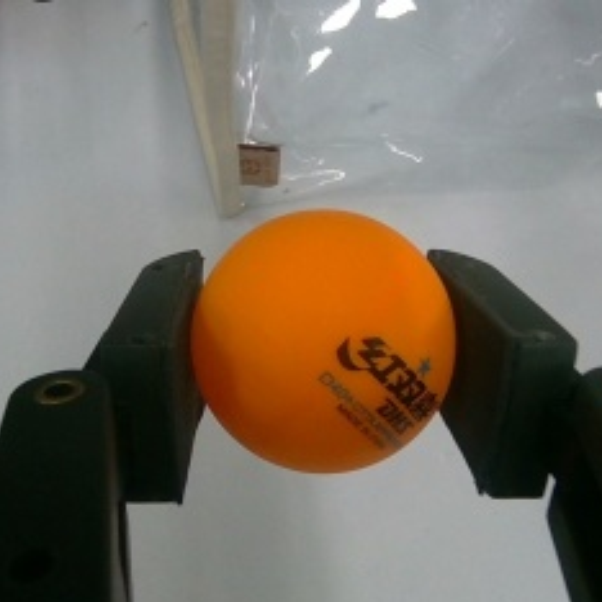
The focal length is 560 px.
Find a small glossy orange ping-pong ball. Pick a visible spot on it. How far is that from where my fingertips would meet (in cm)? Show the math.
Where the fingertips would meet: pixel (318, 341), depth ≈ 11.2 cm
Small glossy orange ping-pong ball: pixel (325, 333), depth ≈ 8.3 cm
Forward = object depth - fingertip depth = 8.3 - 11.2 = -2.9 cm
Right of the fingertips ≈ -0.1 cm
Down from the fingertips ≈ -0.3 cm
Total distance = √(forward² + right² + down²) = √((-2.9)² + (-0.1)² + (-0.3)²) = 2.9 cm
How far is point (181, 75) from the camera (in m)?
0.302
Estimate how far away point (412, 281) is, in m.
0.088
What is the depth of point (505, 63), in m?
0.282
